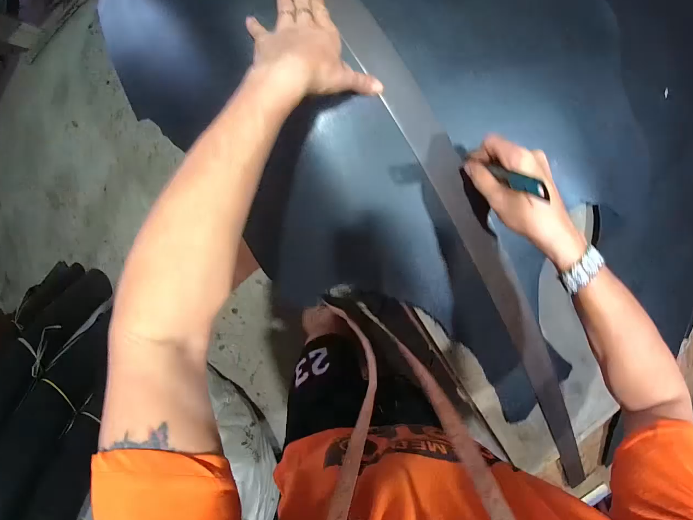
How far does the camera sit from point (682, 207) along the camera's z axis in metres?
0.387

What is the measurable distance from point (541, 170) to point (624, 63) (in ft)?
1.153

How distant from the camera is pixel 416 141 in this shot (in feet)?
1.177

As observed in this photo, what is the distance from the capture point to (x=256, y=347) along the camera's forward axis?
1.337 metres

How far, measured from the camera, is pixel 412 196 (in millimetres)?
378

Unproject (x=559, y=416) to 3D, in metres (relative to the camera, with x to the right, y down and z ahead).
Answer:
(0.402, 0.304, 0.500)

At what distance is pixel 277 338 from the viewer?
4.377 ft

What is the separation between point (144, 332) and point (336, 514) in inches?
6.57

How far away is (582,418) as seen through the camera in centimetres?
51.2

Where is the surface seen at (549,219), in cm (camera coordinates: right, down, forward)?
(18.7, -3.9, 27.0)

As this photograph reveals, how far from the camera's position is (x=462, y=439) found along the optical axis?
225 mm

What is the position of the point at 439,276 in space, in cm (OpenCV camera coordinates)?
(11.5, 2.1, 40.7)

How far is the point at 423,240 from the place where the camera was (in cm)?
39.2

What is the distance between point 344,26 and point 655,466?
0.546 meters

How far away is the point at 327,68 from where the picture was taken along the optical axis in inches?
10.46

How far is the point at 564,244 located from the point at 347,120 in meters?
0.263

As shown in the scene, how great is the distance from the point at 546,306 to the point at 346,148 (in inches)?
14.40

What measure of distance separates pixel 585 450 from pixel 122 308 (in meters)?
0.971
